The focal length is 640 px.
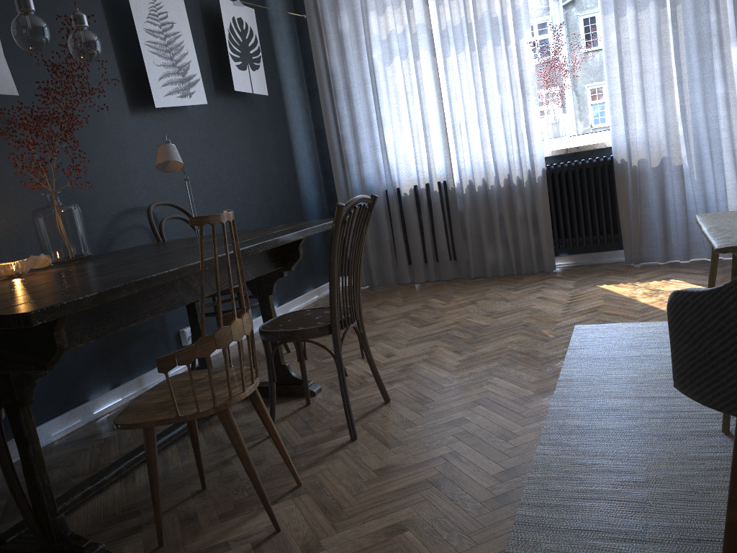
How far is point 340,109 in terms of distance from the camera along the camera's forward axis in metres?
4.90

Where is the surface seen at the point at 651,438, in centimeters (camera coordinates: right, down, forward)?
(82, 44, 186)

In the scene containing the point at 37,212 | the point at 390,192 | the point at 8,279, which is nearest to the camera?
the point at 8,279

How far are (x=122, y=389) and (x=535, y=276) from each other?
9.09 feet

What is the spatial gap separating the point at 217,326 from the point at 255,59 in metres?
1.88

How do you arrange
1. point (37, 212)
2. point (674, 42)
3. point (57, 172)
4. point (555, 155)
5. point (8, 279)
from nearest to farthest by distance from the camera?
point (8, 279)
point (37, 212)
point (57, 172)
point (674, 42)
point (555, 155)

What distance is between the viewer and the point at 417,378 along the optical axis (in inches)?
107

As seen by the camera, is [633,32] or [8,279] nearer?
[8,279]

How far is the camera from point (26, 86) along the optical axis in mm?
2753

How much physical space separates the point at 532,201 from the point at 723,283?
4.63 feet

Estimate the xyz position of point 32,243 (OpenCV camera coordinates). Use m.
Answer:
(-1.43, -0.18, 2.72)

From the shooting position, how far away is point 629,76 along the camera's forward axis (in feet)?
13.2

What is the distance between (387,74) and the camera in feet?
15.2

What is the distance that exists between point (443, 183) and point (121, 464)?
3.20 m

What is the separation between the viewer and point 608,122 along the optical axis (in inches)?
178

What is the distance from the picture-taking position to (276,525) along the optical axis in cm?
169

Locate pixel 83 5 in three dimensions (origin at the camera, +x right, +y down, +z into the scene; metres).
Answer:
(-1.38, -1.36, 3.08)

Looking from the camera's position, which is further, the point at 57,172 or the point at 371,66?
the point at 371,66

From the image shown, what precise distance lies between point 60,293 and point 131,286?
17 cm

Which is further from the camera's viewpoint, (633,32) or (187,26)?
(633,32)

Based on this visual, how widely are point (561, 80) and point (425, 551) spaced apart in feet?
12.9

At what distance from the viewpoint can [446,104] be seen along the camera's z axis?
179 inches

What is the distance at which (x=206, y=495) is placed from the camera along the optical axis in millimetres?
1965
